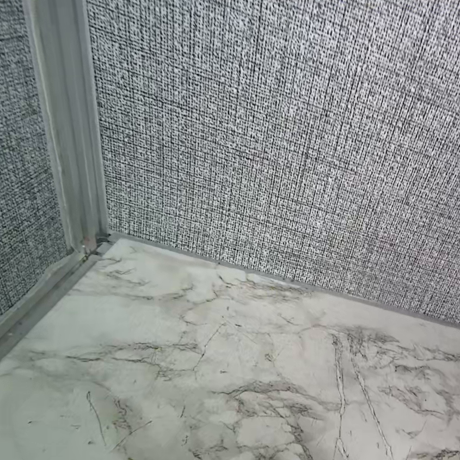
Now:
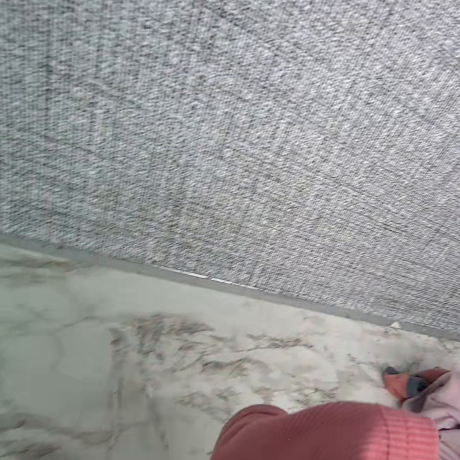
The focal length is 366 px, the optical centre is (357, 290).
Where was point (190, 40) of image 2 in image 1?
[396, 120]
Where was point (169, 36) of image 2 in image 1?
[383, 120]
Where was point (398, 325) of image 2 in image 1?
out of view
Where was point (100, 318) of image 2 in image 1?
[323, 326]
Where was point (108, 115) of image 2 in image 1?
[335, 181]
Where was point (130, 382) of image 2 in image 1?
[348, 372]
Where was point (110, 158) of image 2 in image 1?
[332, 212]
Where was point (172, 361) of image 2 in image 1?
[373, 361]
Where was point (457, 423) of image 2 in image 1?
out of view
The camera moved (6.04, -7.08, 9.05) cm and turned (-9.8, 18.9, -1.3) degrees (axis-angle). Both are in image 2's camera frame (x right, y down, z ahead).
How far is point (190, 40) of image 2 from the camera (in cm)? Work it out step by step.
In image 1: (396, 120)
Lens distortion: small, but non-square pixels can throw off triangulation
Depth ≈ 34.6 cm
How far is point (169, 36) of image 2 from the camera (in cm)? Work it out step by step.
In image 1: (383, 120)
Lens distortion: small, but non-square pixels can throw off triangulation
Depth ≈ 33.9 cm
